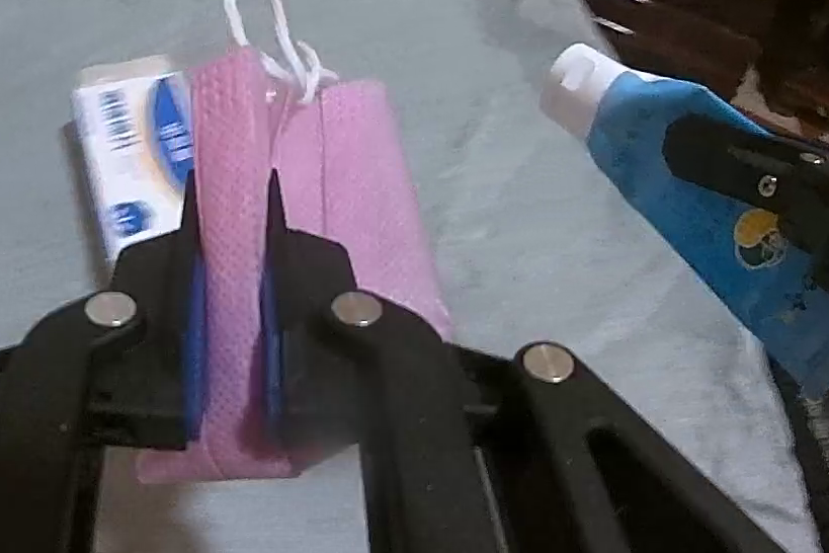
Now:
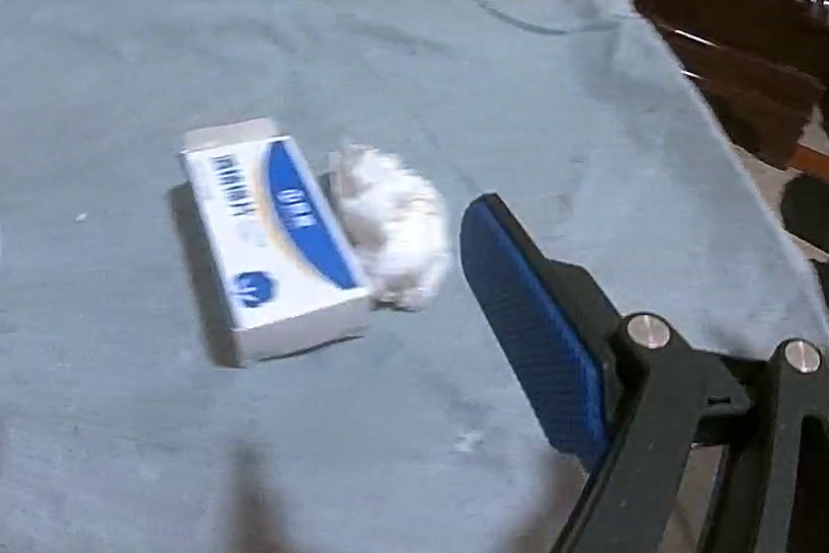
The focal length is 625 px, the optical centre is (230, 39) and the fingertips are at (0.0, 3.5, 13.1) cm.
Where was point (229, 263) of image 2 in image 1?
[108, 194]
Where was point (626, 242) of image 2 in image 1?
[519, 187]
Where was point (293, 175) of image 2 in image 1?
[174, 111]
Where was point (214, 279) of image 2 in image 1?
[93, 209]
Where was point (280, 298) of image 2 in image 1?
[154, 227]
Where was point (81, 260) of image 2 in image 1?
out of view
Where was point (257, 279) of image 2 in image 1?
[133, 209]
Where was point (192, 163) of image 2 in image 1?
[80, 99]
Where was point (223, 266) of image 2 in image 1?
[101, 197]
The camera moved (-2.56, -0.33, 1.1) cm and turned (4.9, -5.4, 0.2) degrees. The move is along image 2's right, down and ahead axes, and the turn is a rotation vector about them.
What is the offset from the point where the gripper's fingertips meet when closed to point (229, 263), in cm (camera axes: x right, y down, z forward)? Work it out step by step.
Match in image 1: (108, 194)
Lens distortion: small
Corrected for the turn = (108, 194) rotated by (-4.9, 5.4, -0.2) degrees = (167, 250)
Shift in x = 167 - 229 = -62 px
Pixels from centre = 167 - 230 = -63 px
Depth = (focal length * move right - pixels from centre * move ahead) / shift = (625 * (-2.56) - (-63) * 1.1) / (-62) = (-1600 - (-69.3)) / (-62) = -1530.7 / (-62) = 24.7 cm
Right of the camera ~ -0.1 cm
Down from the camera ~ 9.3 cm
Offset = (right, down, depth) - fingertips = (-0.1, 9.3, 24.7) - (0.0, 3.5, 13.1) = (-0.1, 5.8, 11.6) cm
Would the fingertips close on that exact spot? no
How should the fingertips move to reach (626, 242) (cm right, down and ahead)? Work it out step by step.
Match in image 1: (519, 187)
Lens distortion: too large to triangulate
Estimated depth ~ 26.8 cm
Right of the camera ~ 20.8 cm
Down from the camera ~ 10.7 cm
Offset = (right, down, depth) - fingertips = (20.8, 10.7, 26.8) - (0.0, 3.5, 13.1) = (20.8, 7.2, 13.7) cm
Would the fingertips close on that exact spot? no
